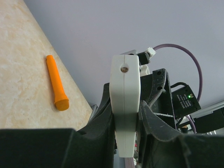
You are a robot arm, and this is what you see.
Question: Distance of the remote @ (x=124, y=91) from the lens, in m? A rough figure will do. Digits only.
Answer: 0.09

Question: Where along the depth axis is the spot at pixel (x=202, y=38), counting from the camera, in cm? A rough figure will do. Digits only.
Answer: 69

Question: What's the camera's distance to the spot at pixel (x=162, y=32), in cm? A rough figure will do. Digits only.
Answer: 70

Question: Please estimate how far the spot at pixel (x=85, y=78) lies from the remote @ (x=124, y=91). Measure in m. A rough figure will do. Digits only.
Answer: 0.75

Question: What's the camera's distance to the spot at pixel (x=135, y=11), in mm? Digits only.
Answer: 686

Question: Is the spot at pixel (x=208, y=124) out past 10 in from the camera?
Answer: Yes

